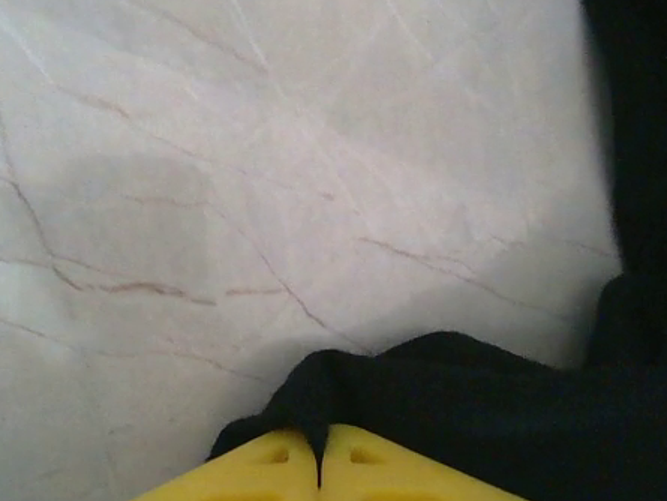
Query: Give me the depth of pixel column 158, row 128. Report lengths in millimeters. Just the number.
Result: 90
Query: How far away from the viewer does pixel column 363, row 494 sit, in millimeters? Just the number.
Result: 70
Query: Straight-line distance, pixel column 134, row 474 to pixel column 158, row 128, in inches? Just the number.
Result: 2.1
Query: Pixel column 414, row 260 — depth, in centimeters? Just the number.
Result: 10.7
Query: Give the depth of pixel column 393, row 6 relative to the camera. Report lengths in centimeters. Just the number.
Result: 10.4
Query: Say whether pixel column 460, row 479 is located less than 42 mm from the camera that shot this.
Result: No.
